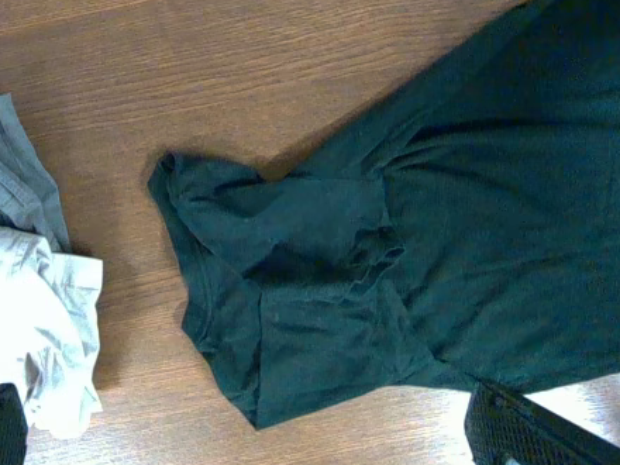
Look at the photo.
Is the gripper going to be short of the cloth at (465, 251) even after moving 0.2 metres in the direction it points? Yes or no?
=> yes
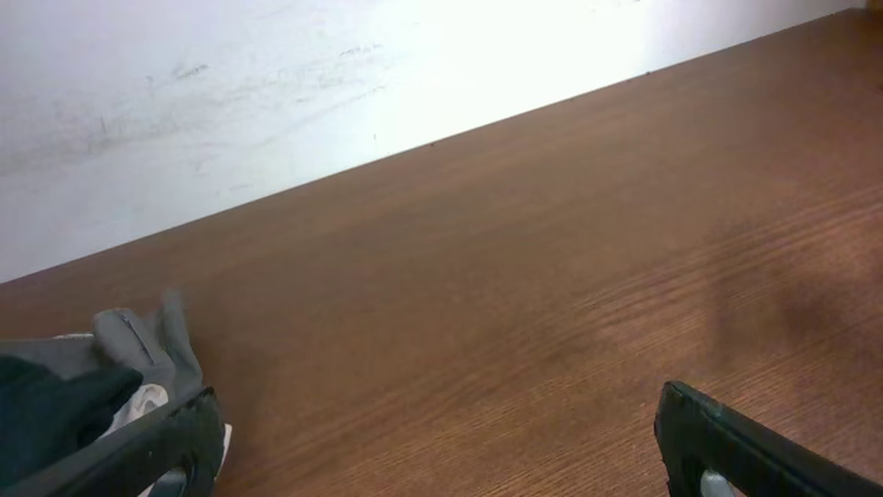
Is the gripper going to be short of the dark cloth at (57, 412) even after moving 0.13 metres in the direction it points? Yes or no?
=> no
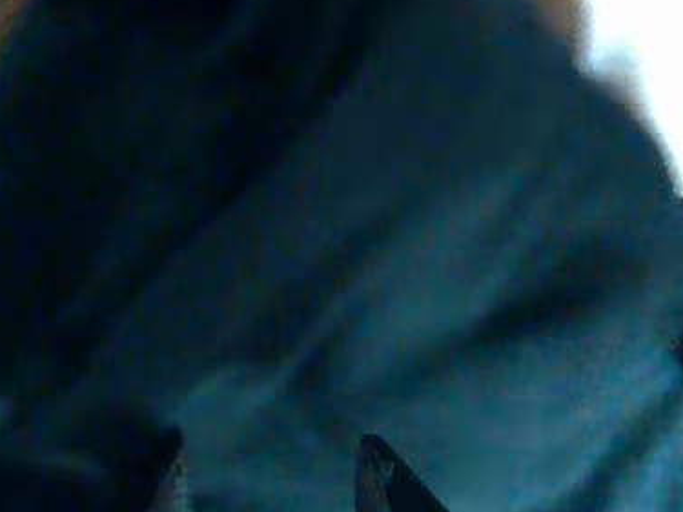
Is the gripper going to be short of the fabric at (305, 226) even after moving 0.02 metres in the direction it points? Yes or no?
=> yes
